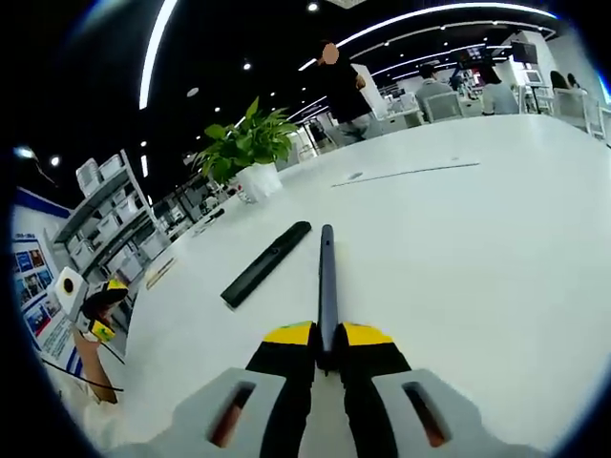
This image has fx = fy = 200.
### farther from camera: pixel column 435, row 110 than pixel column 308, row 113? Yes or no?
no

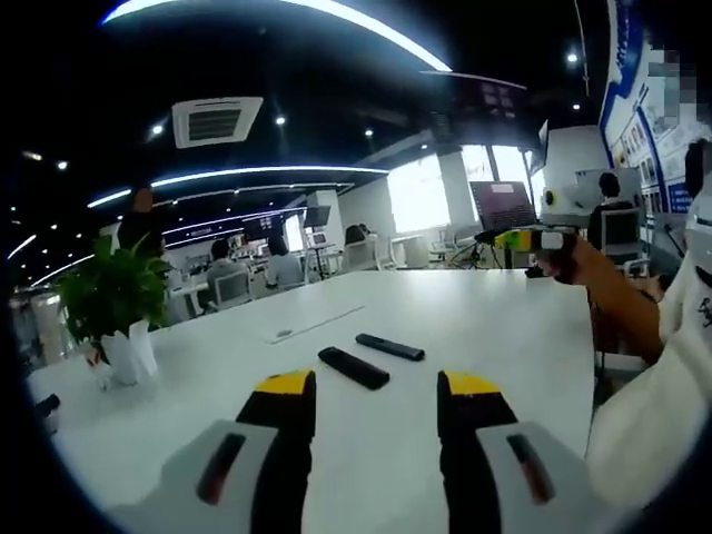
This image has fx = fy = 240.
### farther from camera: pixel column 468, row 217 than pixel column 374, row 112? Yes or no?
yes

